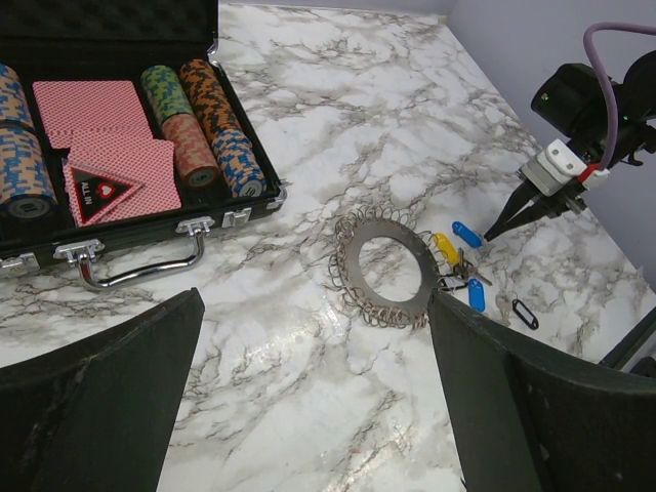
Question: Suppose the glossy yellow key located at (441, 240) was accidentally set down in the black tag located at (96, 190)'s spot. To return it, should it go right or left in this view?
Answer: Right

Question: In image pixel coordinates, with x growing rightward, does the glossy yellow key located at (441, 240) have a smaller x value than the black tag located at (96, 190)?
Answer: No

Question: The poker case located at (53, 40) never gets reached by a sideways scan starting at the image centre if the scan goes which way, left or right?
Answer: Right

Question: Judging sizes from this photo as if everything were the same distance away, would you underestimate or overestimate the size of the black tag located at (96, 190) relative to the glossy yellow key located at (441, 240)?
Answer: Overestimate

